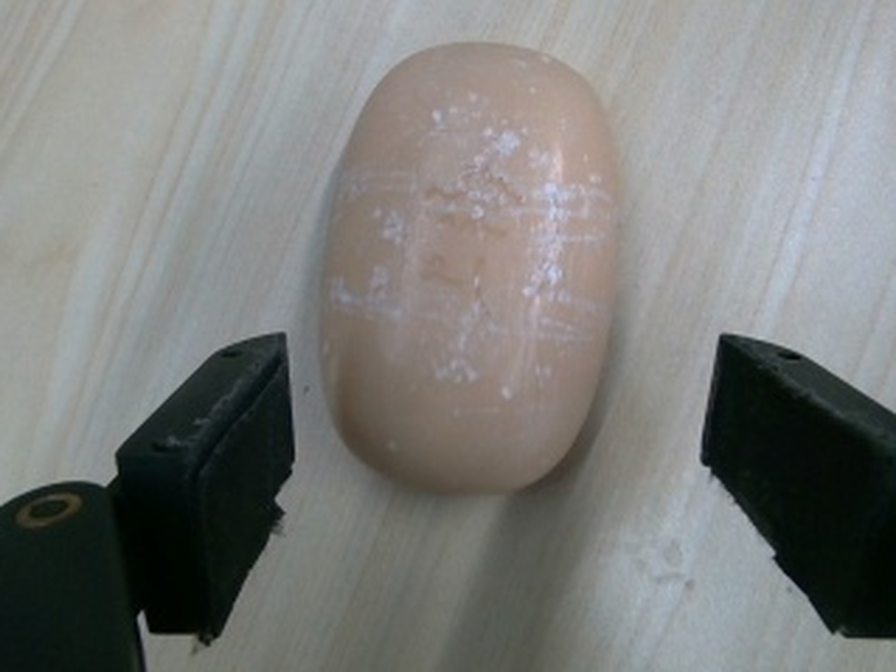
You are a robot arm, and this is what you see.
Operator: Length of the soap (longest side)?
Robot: 0.089 metres
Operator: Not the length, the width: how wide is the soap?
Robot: 0.056 metres
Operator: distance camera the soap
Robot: 0.111 metres
